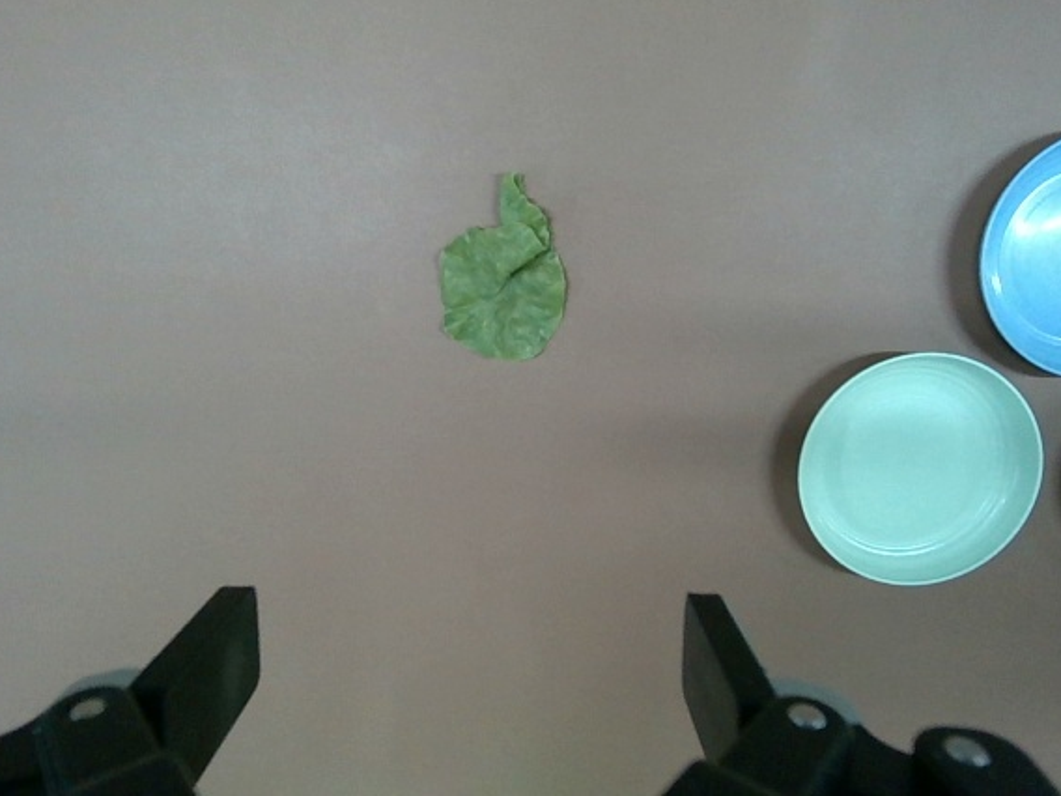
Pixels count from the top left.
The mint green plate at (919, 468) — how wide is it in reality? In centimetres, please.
19.1 cm.
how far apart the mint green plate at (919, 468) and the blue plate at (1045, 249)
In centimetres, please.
20.1 cm.
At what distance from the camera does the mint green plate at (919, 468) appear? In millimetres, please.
604 mm.
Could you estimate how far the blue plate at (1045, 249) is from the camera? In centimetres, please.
57.6 cm.
